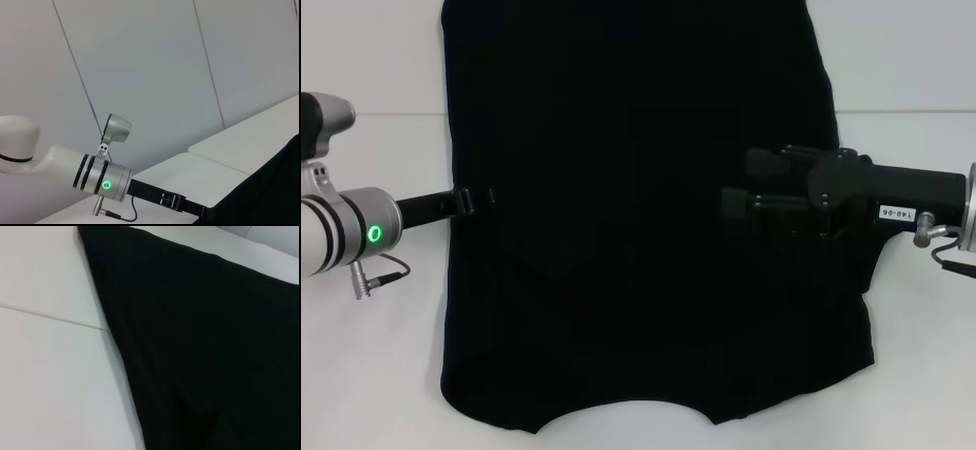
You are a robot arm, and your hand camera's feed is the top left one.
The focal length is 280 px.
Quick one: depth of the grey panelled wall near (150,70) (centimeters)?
Roughly 82.7 centimeters

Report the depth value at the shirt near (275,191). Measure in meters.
Roughly 0.518 meters

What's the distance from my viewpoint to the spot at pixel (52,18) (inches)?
Roughly 28.3 inches

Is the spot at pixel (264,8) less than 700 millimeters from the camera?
No

